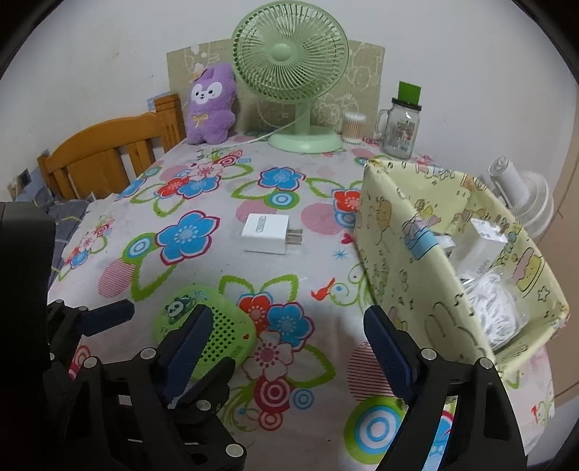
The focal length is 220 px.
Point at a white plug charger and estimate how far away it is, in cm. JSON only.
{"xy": [268, 234], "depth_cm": 21.9}
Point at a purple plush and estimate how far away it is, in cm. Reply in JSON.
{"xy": [212, 105], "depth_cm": 42.5}
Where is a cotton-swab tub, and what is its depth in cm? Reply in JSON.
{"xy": [353, 127], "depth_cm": 46.1}
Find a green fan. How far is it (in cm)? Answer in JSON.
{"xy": [290, 65], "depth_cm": 27.6}
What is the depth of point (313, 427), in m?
0.118
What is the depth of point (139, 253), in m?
0.229
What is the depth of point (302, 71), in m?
0.283
